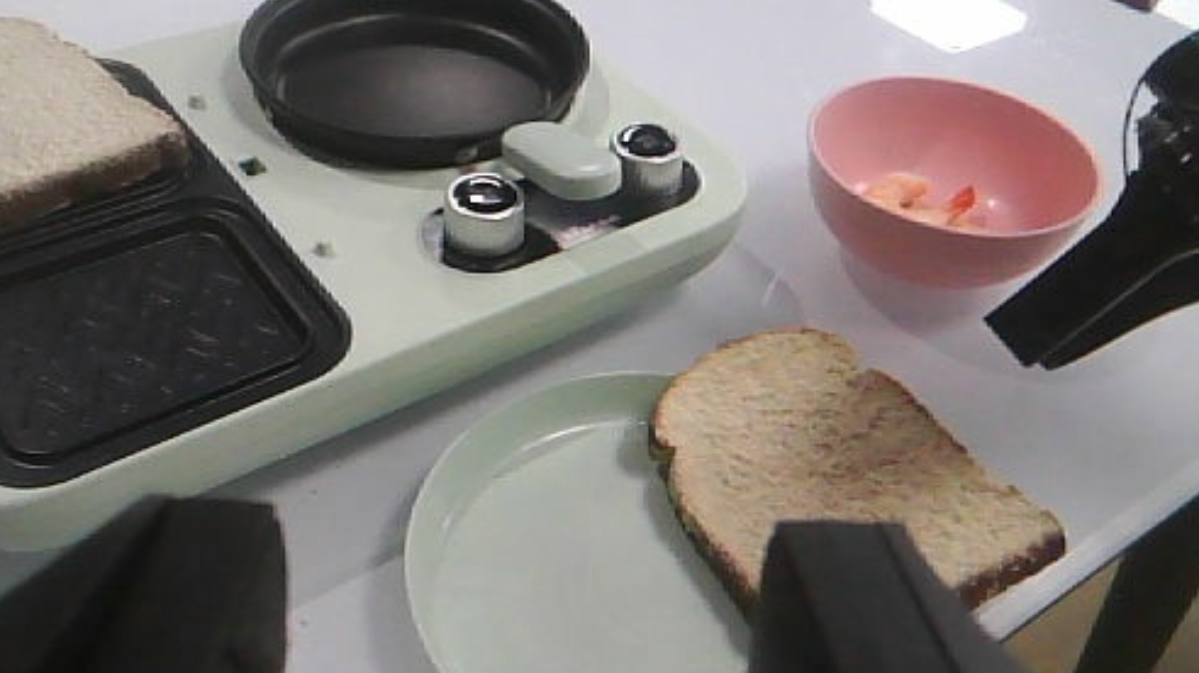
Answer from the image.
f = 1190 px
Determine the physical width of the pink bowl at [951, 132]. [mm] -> 134
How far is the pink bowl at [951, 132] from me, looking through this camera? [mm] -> 620
